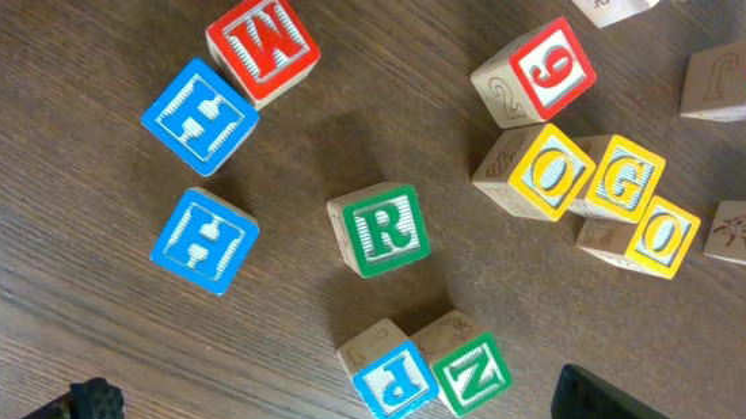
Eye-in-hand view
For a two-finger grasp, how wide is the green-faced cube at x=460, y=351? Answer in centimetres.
3.0 centimetres
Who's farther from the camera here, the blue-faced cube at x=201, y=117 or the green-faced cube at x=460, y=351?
the green-faced cube
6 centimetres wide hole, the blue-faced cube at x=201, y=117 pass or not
yes
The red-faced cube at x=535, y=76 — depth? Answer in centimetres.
17.4 centimetres
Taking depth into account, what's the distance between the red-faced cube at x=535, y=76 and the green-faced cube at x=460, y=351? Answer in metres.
0.116 metres
